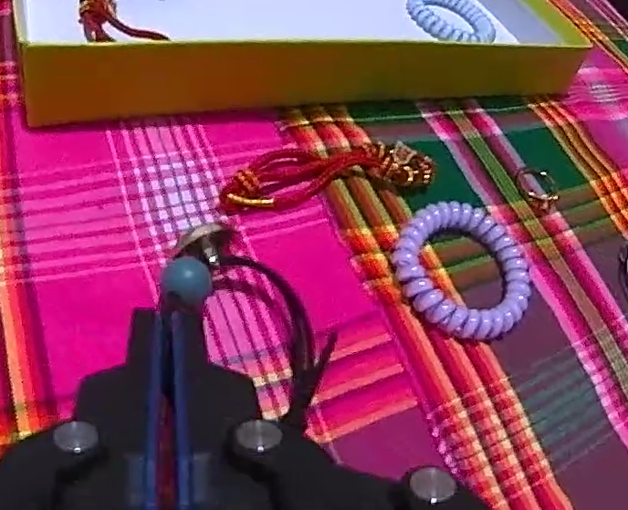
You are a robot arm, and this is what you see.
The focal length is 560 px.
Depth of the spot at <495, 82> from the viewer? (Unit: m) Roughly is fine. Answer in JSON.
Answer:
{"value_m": 0.25}
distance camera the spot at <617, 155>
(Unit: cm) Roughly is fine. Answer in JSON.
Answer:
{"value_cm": 27}
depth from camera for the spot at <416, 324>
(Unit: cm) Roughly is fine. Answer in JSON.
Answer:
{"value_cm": 17}
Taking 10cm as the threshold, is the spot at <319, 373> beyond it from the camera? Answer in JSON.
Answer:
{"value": true}
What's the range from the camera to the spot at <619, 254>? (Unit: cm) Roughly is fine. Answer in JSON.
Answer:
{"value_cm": 23}
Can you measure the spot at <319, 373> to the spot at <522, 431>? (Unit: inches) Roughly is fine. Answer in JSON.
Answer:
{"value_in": 3}
